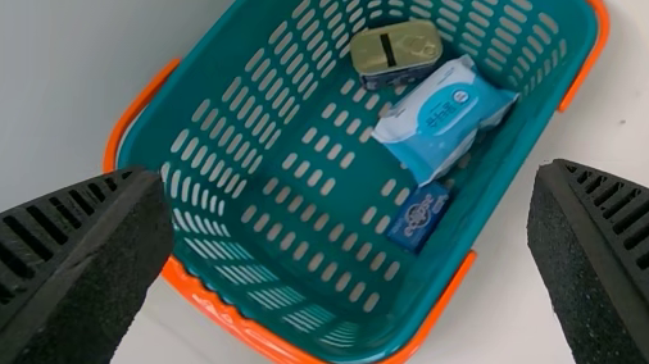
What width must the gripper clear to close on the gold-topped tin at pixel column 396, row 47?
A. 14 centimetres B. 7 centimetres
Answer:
B
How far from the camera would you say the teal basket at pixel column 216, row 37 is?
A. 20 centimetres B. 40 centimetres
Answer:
B
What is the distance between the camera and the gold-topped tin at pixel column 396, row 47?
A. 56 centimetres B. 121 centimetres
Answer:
A
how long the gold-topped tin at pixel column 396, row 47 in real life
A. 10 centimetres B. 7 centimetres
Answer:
A
